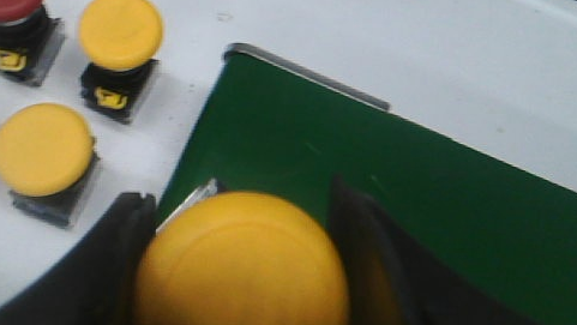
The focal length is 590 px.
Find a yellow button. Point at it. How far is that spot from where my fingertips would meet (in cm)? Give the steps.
Where the fingertips would meet: pixel (236, 267), depth: about 11.6 cm
Yellow button: pixel (43, 144), depth: about 23.9 cm
Ahead = object depth - fingertip depth = 23.9 - 11.6 = 12.3 cm
Right of the fingertips: about -7.8 cm
Down from the fingertips: about -1.5 cm
Distance = sqrt(ahead^2 + right^2 + down^2) = sqrt(12.3^2 + (-7.8)^2 + (-1.5)^2) = 14.6 cm
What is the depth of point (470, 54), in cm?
37.6
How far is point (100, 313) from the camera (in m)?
0.07
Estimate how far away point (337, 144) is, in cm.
26.4
